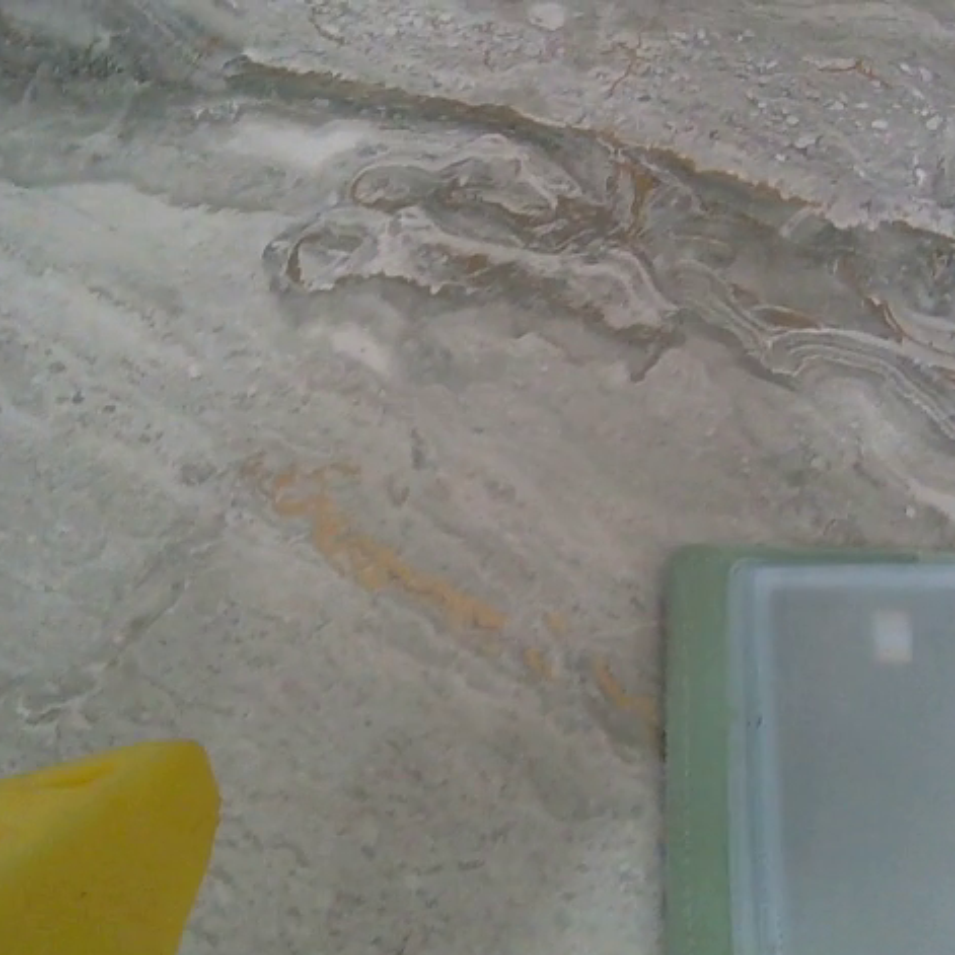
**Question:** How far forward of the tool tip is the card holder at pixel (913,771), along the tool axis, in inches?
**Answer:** 2.1

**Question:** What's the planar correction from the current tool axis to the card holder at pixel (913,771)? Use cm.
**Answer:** right: 6.3; down: 5.1

